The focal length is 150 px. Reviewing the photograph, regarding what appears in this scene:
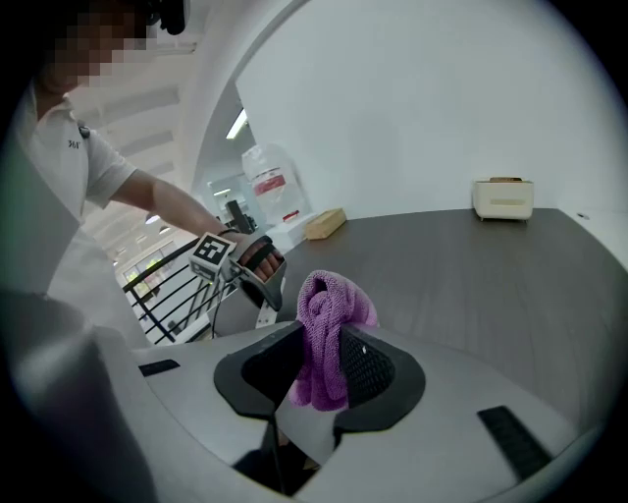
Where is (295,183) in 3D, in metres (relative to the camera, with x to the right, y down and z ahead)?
(-0.137, -0.384, 0.817)

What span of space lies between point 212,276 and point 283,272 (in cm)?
14.1

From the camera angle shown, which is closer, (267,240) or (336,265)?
(267,240)

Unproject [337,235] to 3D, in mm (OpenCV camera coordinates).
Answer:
(82, -64, 678)

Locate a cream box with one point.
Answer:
(503, 197)

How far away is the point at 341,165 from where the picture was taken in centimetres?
68.0

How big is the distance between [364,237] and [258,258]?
1.336ft

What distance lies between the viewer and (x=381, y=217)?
26.86 inches

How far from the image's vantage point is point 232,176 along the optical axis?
12.527ft

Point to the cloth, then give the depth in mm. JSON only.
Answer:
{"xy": [330, 330], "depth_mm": 96}

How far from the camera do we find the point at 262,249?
296 mm

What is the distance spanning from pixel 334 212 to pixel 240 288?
582 millimetres

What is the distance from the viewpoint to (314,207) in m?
0.91

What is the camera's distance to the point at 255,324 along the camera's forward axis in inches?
12.68

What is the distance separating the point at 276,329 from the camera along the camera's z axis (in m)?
0.09

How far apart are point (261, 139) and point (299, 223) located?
710 mm

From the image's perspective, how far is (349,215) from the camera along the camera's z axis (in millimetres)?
804

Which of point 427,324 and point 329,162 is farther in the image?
point 329,162

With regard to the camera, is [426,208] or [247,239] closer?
[247,239]
